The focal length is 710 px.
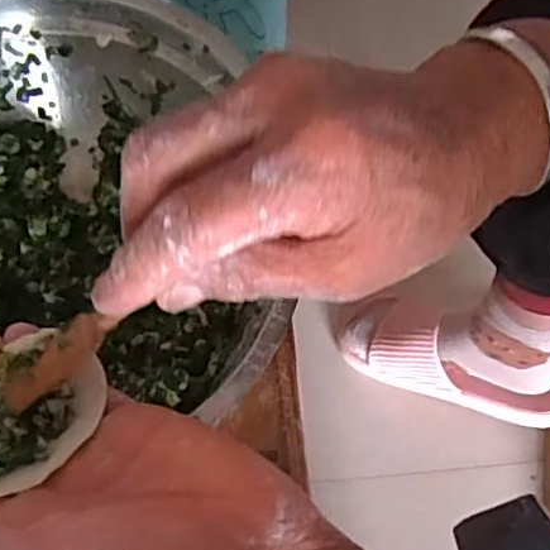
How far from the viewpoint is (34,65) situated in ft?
1.26

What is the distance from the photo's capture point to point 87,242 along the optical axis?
0.38 m

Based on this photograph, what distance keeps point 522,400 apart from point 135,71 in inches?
20.90

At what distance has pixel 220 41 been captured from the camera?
35.5 cm

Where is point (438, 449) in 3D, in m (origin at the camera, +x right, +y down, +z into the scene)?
(0.183, 0.199, 0.784)

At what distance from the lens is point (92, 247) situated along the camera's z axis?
37.7 centimetres

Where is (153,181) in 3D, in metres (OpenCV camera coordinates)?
(-0.035, -0.025, 0.214)

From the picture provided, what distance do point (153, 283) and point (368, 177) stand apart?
7.0cm

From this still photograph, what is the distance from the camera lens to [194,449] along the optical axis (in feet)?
0.73

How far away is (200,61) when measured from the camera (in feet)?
1.18

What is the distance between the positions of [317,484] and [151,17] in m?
0.53

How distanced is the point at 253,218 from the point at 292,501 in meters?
0.08

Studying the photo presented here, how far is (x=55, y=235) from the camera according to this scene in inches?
14.49

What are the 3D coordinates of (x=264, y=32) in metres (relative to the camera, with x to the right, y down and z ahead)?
(-0.006, -0.129, 0.424)

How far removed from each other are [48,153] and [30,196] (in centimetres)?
2.6

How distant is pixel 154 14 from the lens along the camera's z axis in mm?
364

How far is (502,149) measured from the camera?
0.24 m
